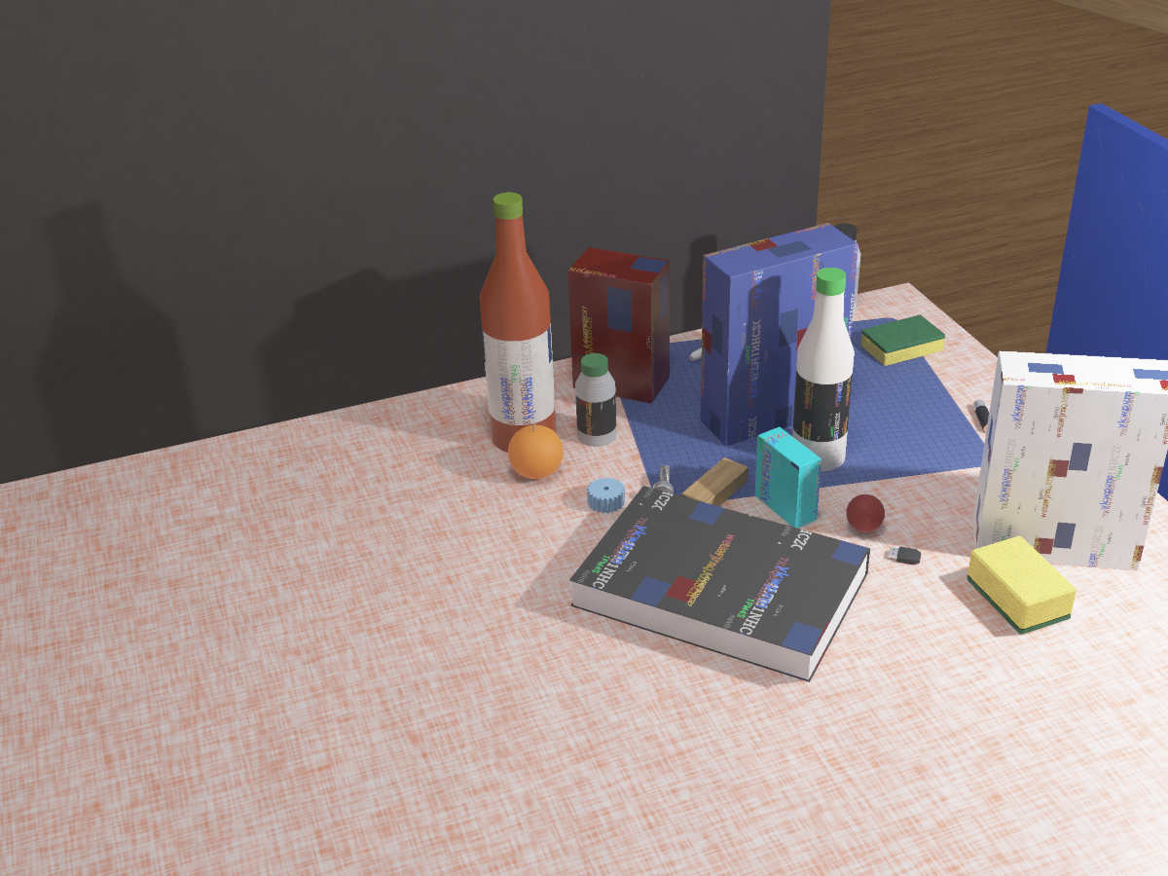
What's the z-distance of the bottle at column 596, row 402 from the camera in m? 1.62
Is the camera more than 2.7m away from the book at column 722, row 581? no
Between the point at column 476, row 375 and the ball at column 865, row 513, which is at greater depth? point at column 476, row 375
